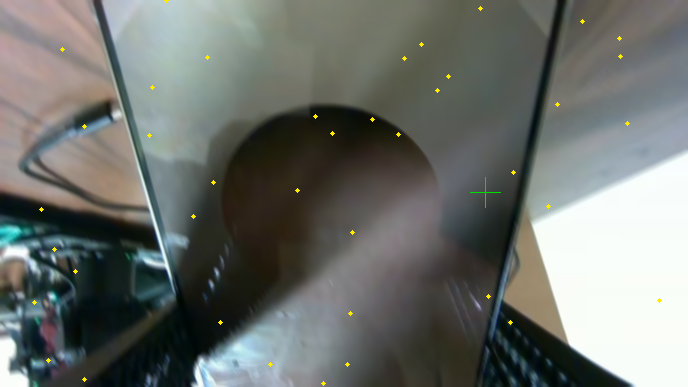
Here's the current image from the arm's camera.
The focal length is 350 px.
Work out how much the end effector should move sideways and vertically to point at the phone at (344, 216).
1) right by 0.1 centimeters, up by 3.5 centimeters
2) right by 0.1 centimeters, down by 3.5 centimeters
1)
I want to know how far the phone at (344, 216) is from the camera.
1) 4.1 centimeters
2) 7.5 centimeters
2)
